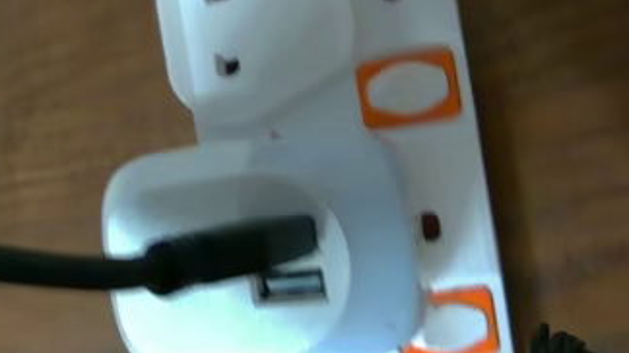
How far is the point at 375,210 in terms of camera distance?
0.397 ft

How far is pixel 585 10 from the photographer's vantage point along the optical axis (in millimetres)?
164

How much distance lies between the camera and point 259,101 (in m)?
0.154

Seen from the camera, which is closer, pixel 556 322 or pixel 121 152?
pixel 556 322

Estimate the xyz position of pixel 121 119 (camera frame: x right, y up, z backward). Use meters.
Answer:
(-0.062, 0.019, -0.196)

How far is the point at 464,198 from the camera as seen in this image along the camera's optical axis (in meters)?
0.151

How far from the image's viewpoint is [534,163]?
168mm

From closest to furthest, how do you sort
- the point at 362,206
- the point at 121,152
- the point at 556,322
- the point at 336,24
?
the point at 362,206 < the point at 336,24 < the point at 556,322 < the point at 121,152

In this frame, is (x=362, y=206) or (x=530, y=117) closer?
(x=362, y=206)

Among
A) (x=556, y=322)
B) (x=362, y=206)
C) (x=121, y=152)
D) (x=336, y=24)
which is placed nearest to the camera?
(x=362, y=206)

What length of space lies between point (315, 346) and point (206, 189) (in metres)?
0.037

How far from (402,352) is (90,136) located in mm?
118

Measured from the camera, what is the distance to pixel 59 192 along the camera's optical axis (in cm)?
20.4

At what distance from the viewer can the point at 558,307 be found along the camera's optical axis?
0.552ft

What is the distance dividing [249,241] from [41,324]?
146mm

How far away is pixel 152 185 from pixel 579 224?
10.4 cm

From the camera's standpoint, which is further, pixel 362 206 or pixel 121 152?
pixel 121 152

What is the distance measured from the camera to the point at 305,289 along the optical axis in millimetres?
123

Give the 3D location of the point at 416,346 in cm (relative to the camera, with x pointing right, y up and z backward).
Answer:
(2.3, -3.9, -15.2)

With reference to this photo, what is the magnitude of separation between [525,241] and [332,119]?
5.9 cm

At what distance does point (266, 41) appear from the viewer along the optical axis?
0.152 metres

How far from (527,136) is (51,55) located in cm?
14.7

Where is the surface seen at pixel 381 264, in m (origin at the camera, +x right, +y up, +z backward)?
(0.012, -0.017, -0.122)
